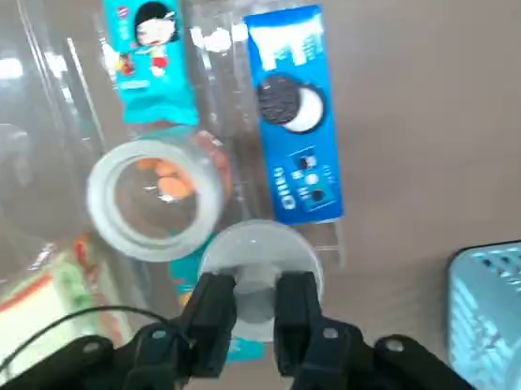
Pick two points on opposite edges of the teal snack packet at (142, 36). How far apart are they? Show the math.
Actual span: about 4.8 cm
Edge pixels: (109, 40), (182, 32)
Span in pixels = sqrt((182 - 109)^2 + (40 - 32)^2) = 73 px
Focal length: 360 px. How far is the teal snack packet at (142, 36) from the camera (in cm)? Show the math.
Depth = focal length * actual span / span in pixels = 360 * 4.8 / 73 = 23.7 cm
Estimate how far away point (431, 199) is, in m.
0.404
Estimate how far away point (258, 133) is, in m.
0.380
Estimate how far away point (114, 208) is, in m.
0.224
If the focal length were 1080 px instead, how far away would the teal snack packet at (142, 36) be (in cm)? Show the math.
Depth = focal length * actual span / span in pixels = 1080 * 4.8 / 73 = 71.0 cm
